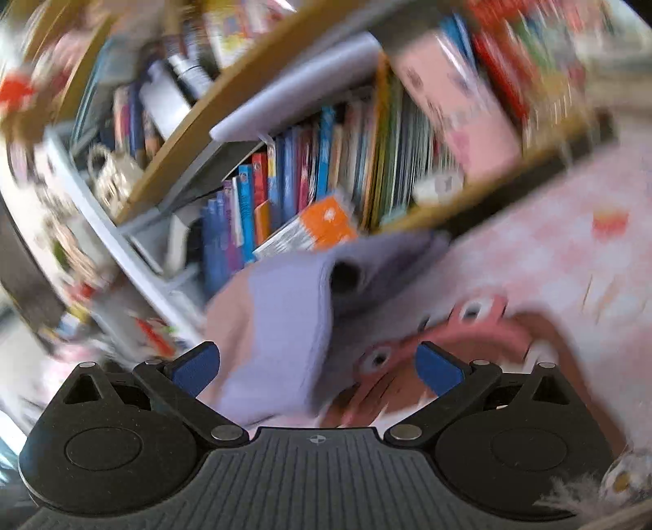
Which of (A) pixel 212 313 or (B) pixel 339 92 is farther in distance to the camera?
(A) pixel 212 313

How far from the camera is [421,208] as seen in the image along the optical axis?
354mm

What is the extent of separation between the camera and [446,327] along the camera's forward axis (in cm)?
22.4

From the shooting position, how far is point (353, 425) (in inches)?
8.04

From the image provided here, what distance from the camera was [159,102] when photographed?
1.217ft

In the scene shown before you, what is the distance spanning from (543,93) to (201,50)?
0.531m

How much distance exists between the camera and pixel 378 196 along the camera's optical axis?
402 millimetres

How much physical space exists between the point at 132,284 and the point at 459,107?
100.1 centimetres

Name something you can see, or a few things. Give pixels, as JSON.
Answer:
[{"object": "lavender garment", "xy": [285, 326]}]

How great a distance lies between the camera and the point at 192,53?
0.362 m

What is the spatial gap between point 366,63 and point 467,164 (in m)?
0.159

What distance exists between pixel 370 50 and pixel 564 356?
31.2 cm

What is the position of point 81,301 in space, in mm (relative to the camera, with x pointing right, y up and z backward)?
(-719, -91, -729)

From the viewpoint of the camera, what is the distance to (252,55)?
0.955 feet

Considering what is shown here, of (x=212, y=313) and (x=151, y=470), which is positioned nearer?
(x=151, y=470)

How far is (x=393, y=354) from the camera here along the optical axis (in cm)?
24.3

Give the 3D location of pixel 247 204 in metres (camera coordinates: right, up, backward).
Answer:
(-0.108, 0.106, -0.467)

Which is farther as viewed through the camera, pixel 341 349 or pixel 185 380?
pixel 341 349
